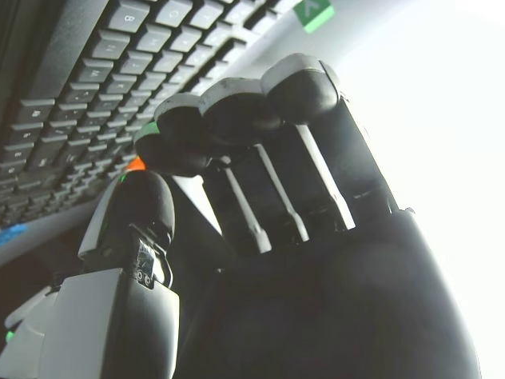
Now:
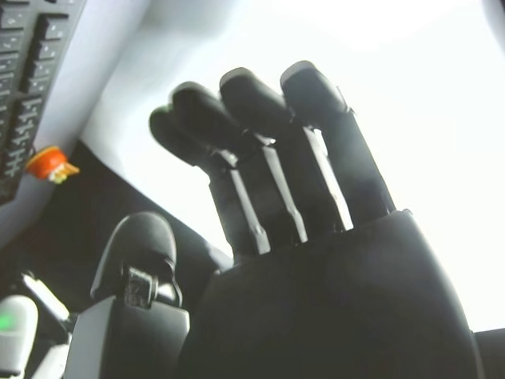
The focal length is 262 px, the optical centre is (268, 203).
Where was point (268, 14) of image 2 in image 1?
[371, 57]
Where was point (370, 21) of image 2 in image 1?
[474, 76]
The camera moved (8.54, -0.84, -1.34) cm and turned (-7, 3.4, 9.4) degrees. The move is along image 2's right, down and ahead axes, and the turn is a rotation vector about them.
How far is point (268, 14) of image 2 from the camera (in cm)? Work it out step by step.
Match in image 1: (371, 57)
Lens distortion: small
With the camera's turn undone = (371, 57) rotated by (7, -3.4, -9.4) degrees = (332, 0)
Parallax in x = 332 - 268 = 64 px
Pixels from centre = 332 - 268 = 64 px
Depth = (focal length × move right - pixels from centre × move ahead) / parallax = (262 × 8.54 - 64 × (-1.34)) / 64 = (2237.48 - (-85.76)) / 64 = 2323.24 / 64 = 36.3 cm
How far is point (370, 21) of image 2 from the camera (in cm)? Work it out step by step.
Match in image 1: (474, 76)
Lens distortion: small
With the camera's turn undone = (474, 76) rotated by (7, -3.4, -9.4) degrees = (438, 8)
Parallax in x = 438 - 370 = 68 px
Pixels from centre = 438 - 268 = 170 px
Depth = (focal length × move right - pixels from centre × move ahead) / parallax = (262 × 8.54 - 170 × (-1.34)) / 68 = (2237.48 - (-227.8)) / 68 = 2465.28 / 68 = 36.3 cm
